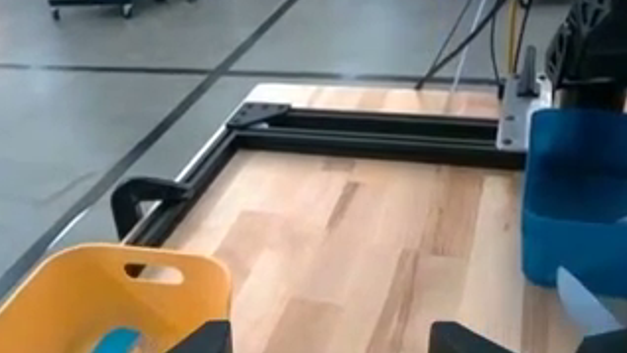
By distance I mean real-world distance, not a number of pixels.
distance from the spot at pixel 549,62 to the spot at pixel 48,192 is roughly 213.0 centimeters
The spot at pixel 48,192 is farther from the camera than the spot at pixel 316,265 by 181.6 centimeters.
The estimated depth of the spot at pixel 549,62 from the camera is 62.4 centimeters.
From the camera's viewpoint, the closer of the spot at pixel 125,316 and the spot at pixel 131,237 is the spot at pixel 125,316.
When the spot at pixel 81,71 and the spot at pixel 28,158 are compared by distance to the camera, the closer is the spot at pixel 28,158.
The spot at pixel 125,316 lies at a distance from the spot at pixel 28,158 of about 236.2 centimeters.
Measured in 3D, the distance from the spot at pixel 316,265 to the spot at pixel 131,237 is 17.1 centimeters.
